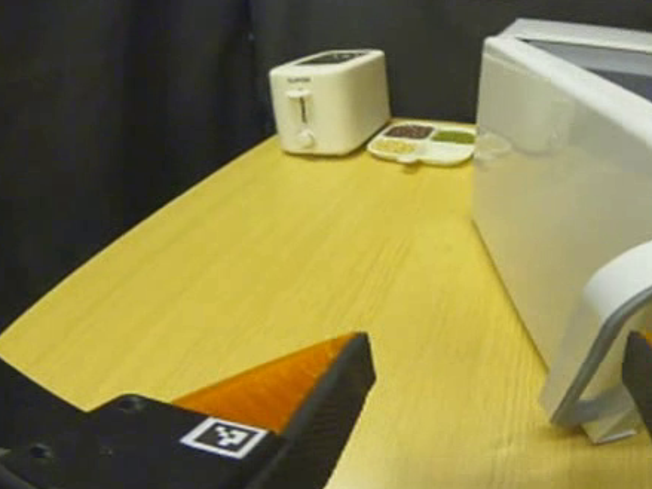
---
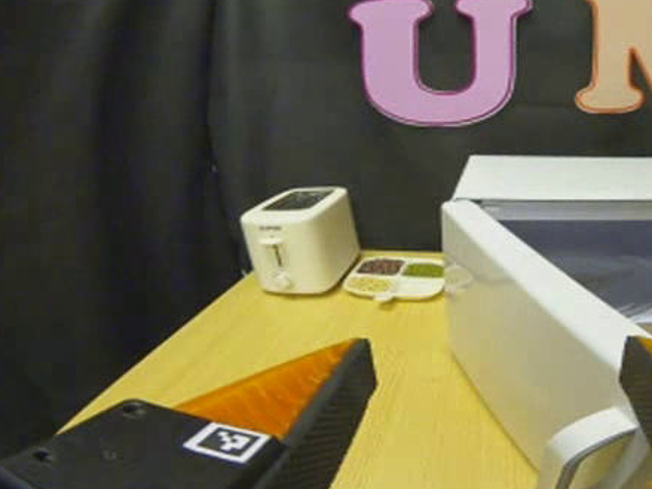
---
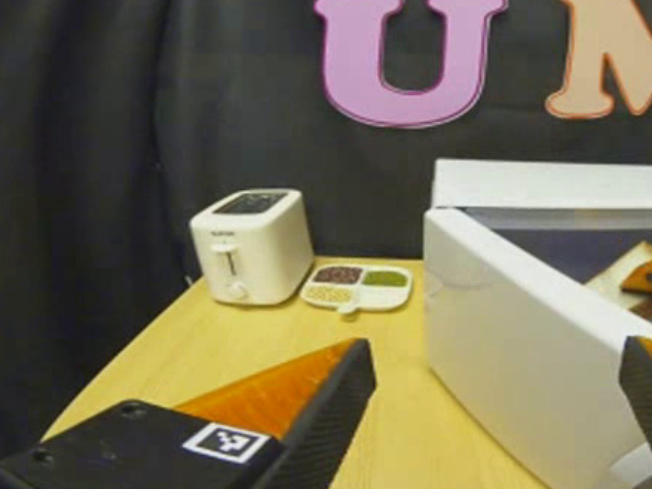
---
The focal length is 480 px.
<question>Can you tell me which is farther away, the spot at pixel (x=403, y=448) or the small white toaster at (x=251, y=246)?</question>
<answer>small white toaster at (x=251, y=246)</answer>
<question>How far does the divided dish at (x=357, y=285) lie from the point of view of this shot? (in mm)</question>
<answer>739</answer>
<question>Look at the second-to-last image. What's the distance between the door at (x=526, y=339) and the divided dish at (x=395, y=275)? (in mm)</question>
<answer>475</answer>
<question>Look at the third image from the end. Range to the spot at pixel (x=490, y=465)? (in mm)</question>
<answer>243</answer>
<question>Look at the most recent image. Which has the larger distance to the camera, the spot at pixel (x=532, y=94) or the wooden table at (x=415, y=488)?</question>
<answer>spot at pixel (x=532, y=94)</answer>
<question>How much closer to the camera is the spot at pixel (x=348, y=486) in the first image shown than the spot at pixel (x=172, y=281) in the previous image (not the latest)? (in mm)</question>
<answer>642</answer>
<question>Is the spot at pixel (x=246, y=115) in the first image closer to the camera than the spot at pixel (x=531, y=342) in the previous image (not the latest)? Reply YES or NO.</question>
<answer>NO.</answer>
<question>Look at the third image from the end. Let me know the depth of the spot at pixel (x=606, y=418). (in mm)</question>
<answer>212</answer>
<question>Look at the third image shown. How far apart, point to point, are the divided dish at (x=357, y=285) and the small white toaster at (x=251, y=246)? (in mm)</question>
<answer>194</answer>
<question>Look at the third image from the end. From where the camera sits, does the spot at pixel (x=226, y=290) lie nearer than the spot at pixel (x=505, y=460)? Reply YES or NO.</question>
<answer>NO.</answer>
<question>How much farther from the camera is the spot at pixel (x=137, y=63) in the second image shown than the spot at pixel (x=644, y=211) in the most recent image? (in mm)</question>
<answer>349</answer>
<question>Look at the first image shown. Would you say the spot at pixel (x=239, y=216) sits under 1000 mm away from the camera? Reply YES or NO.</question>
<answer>YES.</answer>
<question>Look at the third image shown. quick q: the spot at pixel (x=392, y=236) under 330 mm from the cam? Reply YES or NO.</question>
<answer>NO.</answer>
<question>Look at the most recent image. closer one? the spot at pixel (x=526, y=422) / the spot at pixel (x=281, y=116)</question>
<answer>spot at pixel (x=526, y=422)</answer>
